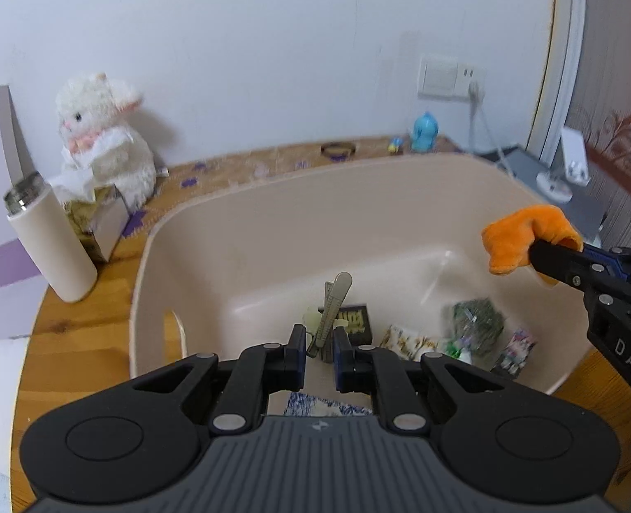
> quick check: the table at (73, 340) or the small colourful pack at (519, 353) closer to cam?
the small colourful pack
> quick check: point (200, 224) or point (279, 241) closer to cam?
point (200, 224)
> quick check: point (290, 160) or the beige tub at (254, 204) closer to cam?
the beige tub at (254, 204)
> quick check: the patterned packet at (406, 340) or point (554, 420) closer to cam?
point (554, 420)
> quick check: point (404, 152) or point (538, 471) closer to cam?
point (538, 471)
